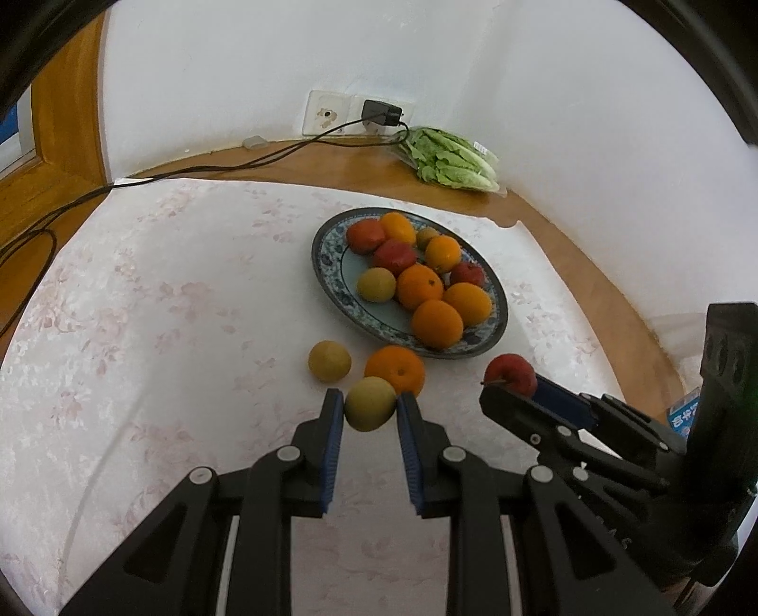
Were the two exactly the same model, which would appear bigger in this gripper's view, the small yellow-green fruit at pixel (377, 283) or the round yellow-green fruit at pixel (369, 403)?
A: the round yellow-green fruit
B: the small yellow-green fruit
A: the round yellow-green fruit
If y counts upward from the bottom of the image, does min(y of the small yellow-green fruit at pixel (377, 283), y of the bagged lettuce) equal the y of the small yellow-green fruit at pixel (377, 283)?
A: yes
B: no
A: yes
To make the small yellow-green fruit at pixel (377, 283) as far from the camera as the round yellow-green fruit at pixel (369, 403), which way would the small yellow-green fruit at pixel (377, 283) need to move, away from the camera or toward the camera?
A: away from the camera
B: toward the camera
B: toward the camera
